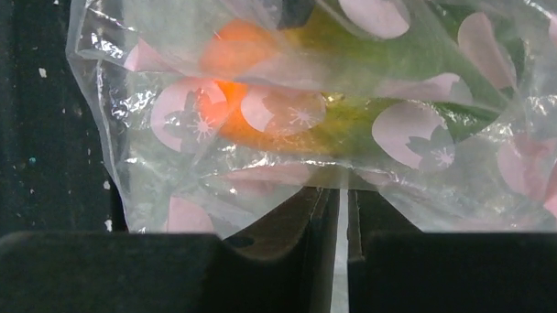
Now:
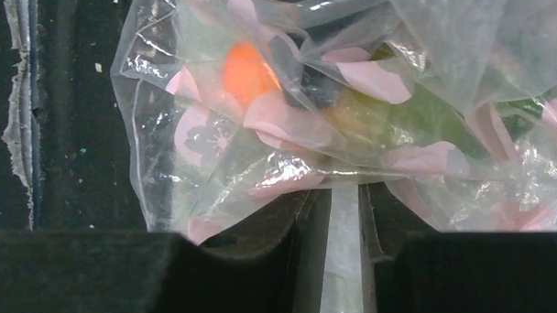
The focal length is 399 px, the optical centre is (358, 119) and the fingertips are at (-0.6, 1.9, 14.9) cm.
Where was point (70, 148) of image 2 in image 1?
[17, 158]
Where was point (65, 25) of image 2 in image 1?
[2, 29]
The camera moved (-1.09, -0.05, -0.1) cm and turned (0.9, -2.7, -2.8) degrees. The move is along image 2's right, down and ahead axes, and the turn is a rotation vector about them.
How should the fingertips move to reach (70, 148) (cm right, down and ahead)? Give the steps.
In image 1: (17, 158)
Lens distortion: small
Without the rotation = (17, 158) rotated by (-0.9, 2.7, 2.8) degrees = (46, 147)
Disparity in x = 46 - 70 = -24 px
Pixels from centre = 46 - 358 = -312 px
Depth = (focal length · move right - pixels from centre · move ahead) / disparity = (399 · (-1.09) - (-312) · (-0.1)) / (-24) = (-434.91 - 31.2) / (-24) = -466.11 / (-24) = 19.4 cm
Right of the camera ≈ -14.2 cm
Down from the camera ≈ 1.4 cm
Offset = (right, down, depth) - fingertips = (-14.2, 1.4, 19.4) - (-0.6, 1.9, 14.9) = (-13.6, -0.5, 4.5) cm
Between the fingers? no
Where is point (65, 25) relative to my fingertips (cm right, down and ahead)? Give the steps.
In image 1: (2, 29)
Lens distortion: small
Without the rotation = (2, 29) rotated by (-0.9, 2.7, 2.8) degrees = (40, 23)
Disparity in x = 40 - 65 = -25 px
Pixels from centre = 40 - 358 = -318 px
Depth = (focal length · move right - pixels from centre · move ahead) / disparity = (399 · (-1.09) - (-318) · (-0.1)) / (-25) = (-434.91 - 31.8) / (-25) = -466.71 / (-25) = 18.7 cm
Right of the camera ≈ -13.9 cm
Down from the camera ≈ -4.5 cm
Offset = (right, down, depth) - fingertips = (-13.9, -4.5, 18.7) - (-0.6, 1.9, 14.9) = (-13.3, -6.4, 3.8) cm
Between the fingers? no
